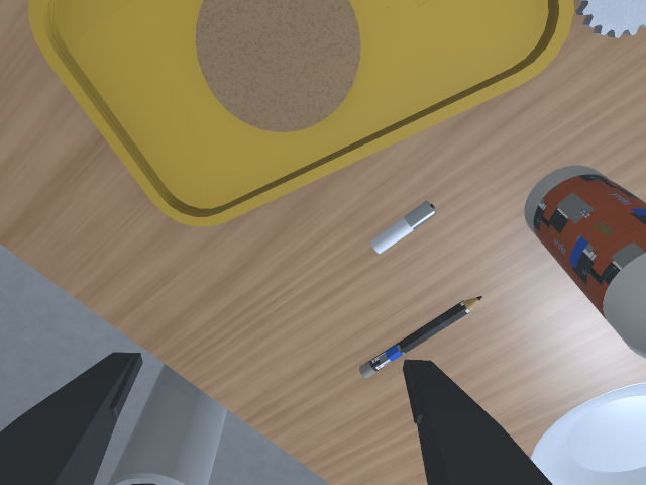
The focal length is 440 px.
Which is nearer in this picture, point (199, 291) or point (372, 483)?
point (199, 291)

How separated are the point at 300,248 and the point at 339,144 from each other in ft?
0.247

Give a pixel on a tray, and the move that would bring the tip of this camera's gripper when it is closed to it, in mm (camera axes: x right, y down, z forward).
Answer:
[252, 166], offset (-25, -87, 107)

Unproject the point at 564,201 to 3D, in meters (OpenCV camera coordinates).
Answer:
(0.130, -0.022, 0.237)

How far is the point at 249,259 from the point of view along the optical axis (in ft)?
0.976

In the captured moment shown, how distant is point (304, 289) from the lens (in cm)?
30.9

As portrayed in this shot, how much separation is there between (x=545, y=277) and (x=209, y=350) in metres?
0.249

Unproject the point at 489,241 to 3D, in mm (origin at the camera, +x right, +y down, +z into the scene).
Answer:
(108, 0, 287)

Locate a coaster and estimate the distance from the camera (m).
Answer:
(279, 59), 0.229 m

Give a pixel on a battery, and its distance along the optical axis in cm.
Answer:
(403, 226), 27.2 cm

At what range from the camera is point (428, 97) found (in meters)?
0.240

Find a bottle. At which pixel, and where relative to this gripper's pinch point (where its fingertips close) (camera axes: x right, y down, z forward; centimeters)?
(596, 244), offset (14.4, -4.1, 5.0)

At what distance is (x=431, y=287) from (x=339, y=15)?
7.13 inches

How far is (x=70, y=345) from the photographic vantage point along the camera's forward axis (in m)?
1.595

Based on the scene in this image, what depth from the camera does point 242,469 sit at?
6.328 feet

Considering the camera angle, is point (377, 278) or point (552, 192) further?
point (377, 278)

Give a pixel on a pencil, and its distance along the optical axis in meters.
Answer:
[419, 336], 0.316 meters

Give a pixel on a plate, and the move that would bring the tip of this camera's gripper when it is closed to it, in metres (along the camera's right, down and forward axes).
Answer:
[598,442], offset (0.251, 0.128, 0.219)

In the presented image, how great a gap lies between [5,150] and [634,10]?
35.1 cm

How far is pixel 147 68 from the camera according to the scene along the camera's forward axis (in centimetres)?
23.6

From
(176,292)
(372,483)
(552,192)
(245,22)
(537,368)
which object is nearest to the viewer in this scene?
(245,22)

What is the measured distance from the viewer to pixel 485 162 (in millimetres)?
261

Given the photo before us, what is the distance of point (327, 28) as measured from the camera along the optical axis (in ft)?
0.727
